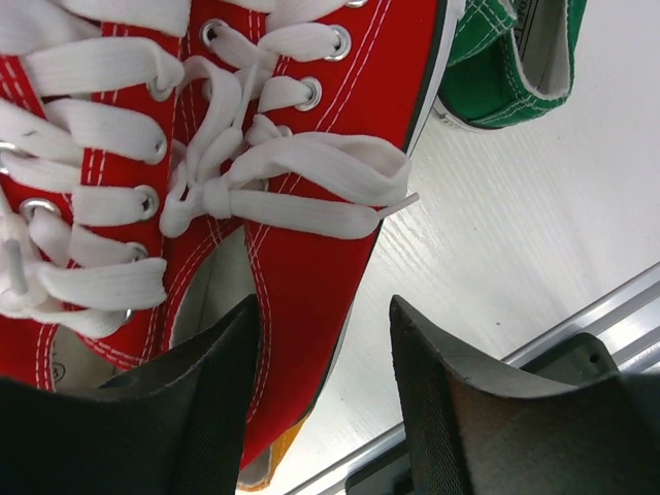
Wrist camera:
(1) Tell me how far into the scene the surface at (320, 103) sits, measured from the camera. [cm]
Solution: 11.2 cm, roughly.
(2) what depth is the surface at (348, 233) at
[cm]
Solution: Looks like 11.6 cm.
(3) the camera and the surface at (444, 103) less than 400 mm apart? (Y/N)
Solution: Y
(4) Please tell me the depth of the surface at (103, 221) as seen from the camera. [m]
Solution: 0.092 m or so.
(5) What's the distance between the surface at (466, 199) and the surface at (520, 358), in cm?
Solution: The distance is about 11.5 cm.
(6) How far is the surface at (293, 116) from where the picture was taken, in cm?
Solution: I'd estimate 11.2 cm.
